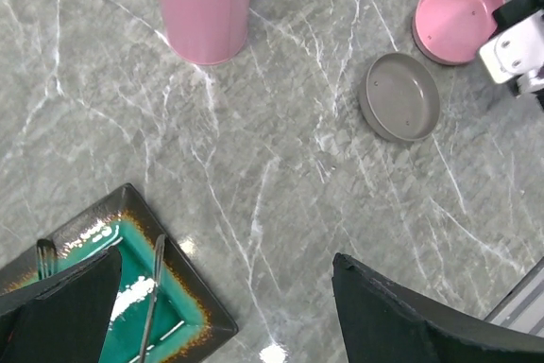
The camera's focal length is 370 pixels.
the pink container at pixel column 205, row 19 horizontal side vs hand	left
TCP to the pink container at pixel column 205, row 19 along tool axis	30.6 cm
